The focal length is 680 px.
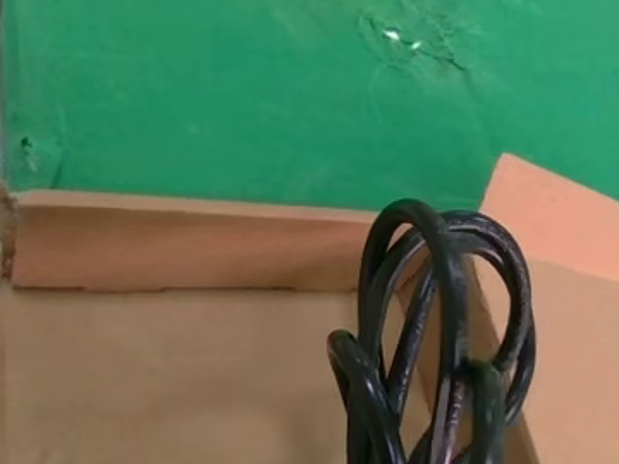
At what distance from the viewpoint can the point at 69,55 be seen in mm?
332

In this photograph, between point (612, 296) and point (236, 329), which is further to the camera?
point (612, 296)

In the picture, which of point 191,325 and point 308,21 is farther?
point 308,21

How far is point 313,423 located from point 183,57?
0.200m

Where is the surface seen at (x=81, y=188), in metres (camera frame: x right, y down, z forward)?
(-0.096, -0.018, 0.296)

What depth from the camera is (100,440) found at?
0.788 ft

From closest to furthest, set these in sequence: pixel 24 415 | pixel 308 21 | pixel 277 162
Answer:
pixel 24 415 < pixel 277 162 < pixel 308 21

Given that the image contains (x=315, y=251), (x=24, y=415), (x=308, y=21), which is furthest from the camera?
(x=308, y=21)

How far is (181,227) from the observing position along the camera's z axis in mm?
247

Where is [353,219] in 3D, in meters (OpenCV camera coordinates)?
(0.018, -0.005, 0.272)

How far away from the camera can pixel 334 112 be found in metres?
0.381

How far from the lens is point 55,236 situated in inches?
9.23

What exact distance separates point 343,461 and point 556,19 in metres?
0.409

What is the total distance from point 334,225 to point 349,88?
15.0 centimetres

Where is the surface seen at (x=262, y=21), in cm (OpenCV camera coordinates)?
(-2.6, -11.9, 39.8)

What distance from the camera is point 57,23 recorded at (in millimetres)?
341

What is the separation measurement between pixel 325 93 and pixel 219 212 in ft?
0.528

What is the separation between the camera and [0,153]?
29.1cm

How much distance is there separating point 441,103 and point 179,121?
0.169m

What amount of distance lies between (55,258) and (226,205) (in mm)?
63

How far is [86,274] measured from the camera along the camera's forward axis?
25.7cm

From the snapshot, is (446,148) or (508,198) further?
(446,148)

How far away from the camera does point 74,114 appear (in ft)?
1.035
